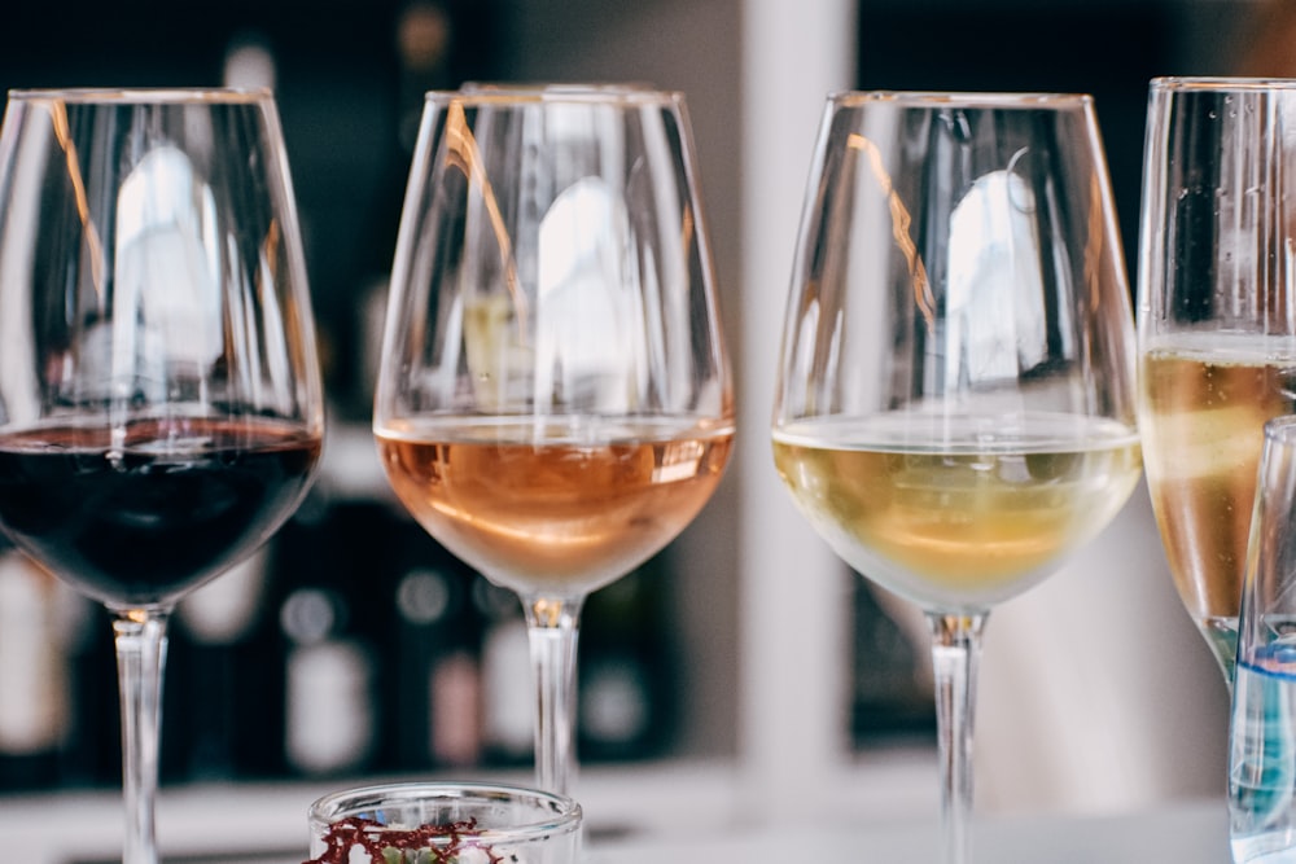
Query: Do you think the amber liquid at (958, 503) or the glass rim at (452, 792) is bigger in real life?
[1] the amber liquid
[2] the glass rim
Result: [1] the amber liquid
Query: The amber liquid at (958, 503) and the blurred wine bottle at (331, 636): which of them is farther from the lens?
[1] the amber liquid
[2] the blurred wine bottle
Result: [2] the blurred wine bottle
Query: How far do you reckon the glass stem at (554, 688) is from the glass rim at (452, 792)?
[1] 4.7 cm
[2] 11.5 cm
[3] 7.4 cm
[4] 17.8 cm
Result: [3] 7.4 cm
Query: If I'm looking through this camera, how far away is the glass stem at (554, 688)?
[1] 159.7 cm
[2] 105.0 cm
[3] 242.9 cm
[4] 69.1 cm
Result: [4] 69.1 cm
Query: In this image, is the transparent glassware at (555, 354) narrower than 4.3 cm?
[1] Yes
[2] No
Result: [2] No
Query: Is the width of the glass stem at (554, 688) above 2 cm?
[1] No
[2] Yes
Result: [1] No
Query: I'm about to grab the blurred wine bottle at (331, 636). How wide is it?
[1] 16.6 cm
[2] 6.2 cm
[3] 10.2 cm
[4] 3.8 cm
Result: [2] 6.2 cm
